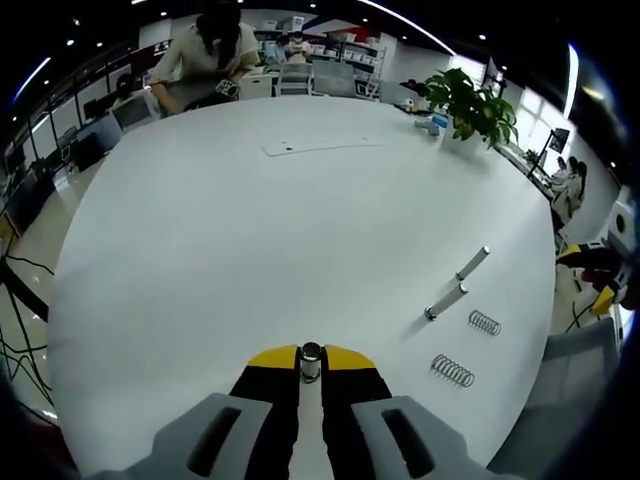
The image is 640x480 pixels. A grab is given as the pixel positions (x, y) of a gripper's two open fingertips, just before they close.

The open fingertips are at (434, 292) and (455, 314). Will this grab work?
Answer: Yes

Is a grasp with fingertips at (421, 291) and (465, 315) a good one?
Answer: Yes

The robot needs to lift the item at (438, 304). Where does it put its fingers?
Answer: [[435, 289], [453, 319]]

